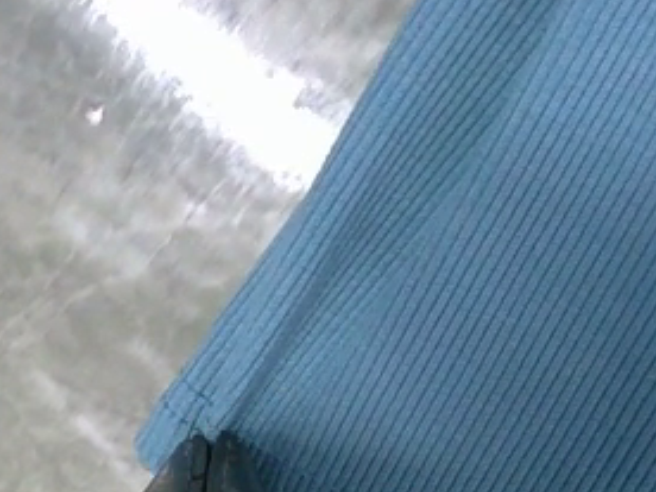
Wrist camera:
The spot at (474, 60) appears at a camera distance of 127mm.
The spot at (600, 139) has a depth from the camera of 123mm.
Looking through the camera, the spot at (448, 374) is about 128mm away.
The camera is separated from the spot at (319, 200) by 134mm.
The vector from the spot at (348, 112) to the spot at (355, 226) has a length of 17mm.
From where the picture was taken, the spot at (348, 112) is about 136mm away.
The spot at (600, 139) and the spot at (448, 374) are 36mm apart.
The spot at (355, 226) has a depth from the camera of 132mm.
